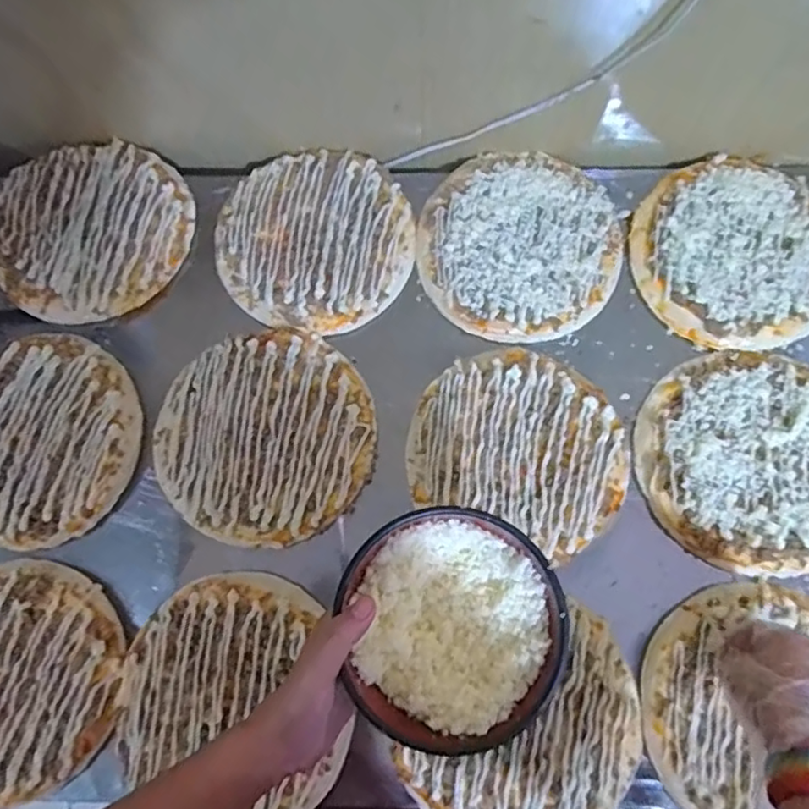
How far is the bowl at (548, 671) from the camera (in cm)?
40.1
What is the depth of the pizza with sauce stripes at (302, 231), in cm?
63.3
